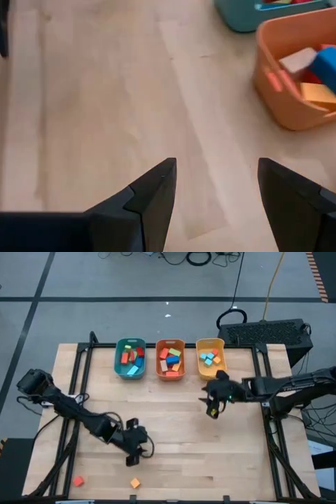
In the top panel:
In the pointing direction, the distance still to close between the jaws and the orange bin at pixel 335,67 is 200 millimetres.
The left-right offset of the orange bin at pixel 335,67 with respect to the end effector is 166 millimetres to the right.
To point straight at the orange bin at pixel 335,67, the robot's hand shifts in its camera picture up.
